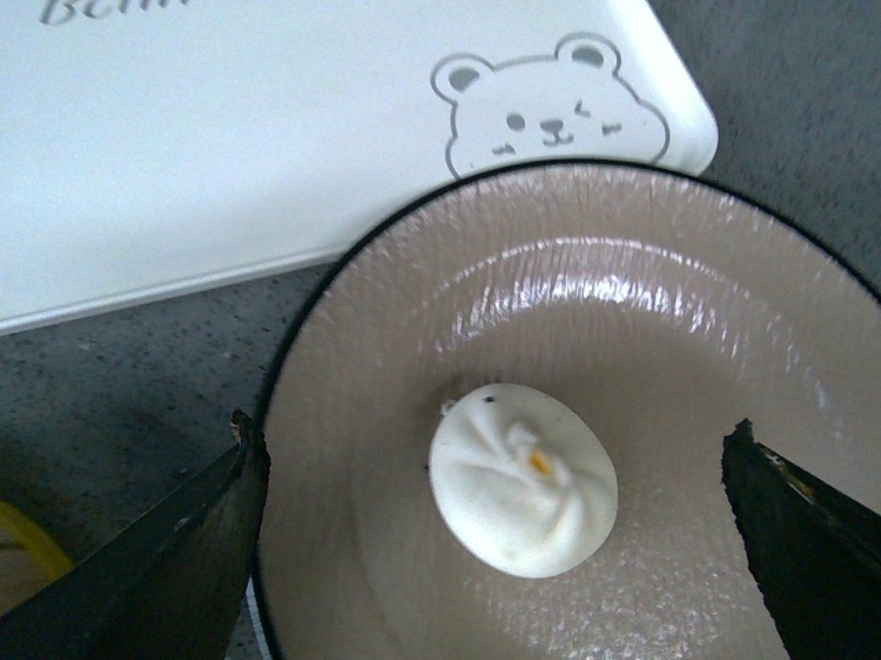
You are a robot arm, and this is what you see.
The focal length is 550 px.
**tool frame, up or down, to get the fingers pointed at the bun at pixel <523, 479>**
Move the gripper down.

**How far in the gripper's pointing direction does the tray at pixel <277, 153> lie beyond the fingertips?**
About 18.4 cm, forward only.

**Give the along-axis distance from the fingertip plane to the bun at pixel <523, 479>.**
Approx. 3.8 cm.

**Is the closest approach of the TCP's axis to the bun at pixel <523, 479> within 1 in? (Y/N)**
N

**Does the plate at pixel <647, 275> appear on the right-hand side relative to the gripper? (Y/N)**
Y

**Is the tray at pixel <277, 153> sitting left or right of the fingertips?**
Hmm, left.

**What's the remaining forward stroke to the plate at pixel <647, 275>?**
10.3 cm ahead.

